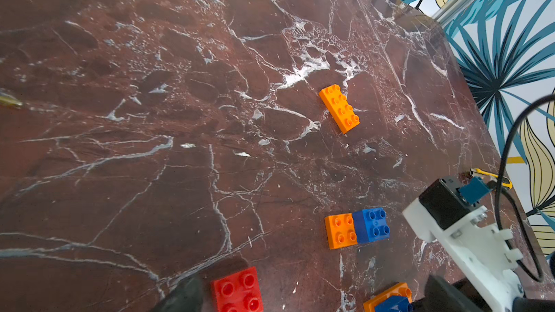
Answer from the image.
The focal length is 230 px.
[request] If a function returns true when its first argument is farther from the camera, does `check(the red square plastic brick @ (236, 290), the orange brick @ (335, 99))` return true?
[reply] No
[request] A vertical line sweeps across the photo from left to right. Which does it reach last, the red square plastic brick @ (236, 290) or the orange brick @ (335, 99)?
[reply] The orange brick
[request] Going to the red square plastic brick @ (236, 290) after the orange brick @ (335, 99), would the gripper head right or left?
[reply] Left
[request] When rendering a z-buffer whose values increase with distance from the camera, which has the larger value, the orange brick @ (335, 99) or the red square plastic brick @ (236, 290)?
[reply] The orange brick
